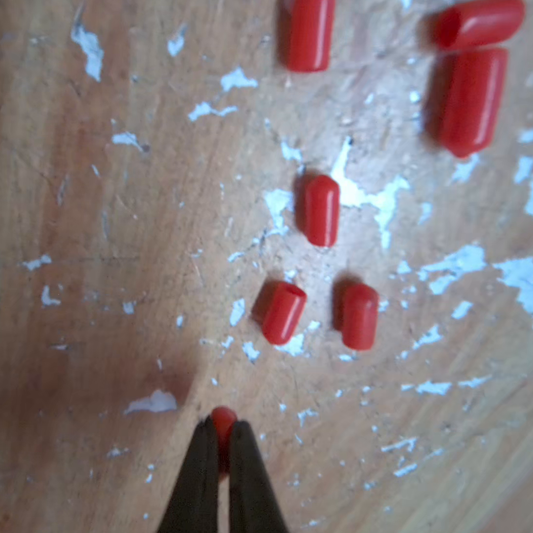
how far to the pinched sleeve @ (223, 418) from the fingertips It measures 0.2 inches.
